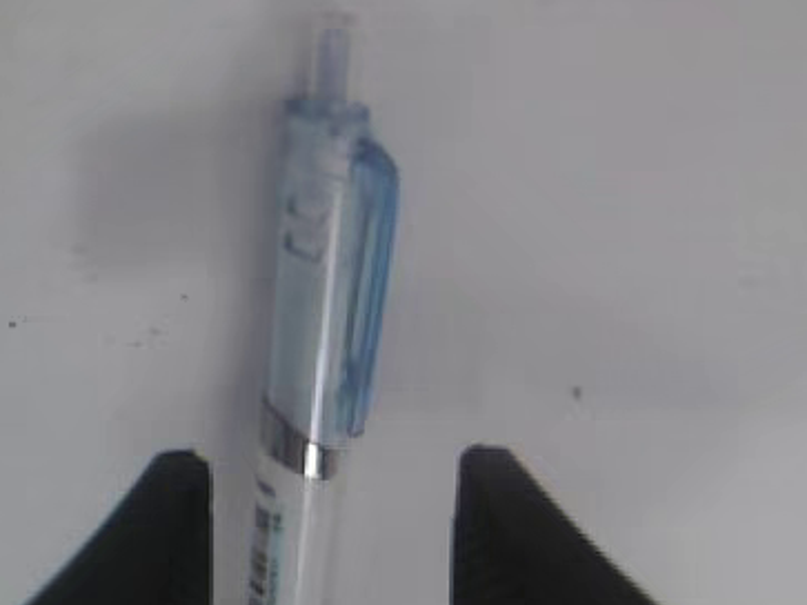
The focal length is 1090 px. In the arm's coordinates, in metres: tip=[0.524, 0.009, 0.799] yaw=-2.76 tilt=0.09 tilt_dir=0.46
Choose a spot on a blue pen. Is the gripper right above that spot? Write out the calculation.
Blue pen: at (316, 390)
Spot straight below the gripper: (348, 395)
Error right in the image ≈ -0.004 m
Error up in the image ≈ 0.001 m
Image right, in the arm's axes = (cos(yaw), sin(yaw)) = (cos(-2.76), sin(-2.76)) = (-0.928, -0.372)
Image up, in the arm's axes = (-sin(yaw), cos(yaw)) = (0.372, -0.928)
Move = error right × image right + error up × image up = -0.004 × (-0.928, -0.372) + 0.001 × (0.372, -0.928) = (0.004, 0.001) m
New position = tip + move = (0.524, 0.009) + (0.004, 0.001) = (0.528, 0.010) m
Distance to move = √(0.004² + 0.001²) = 0.004 m
Lined up (within 0.02 m)? 0.004 < 0.02, so yes
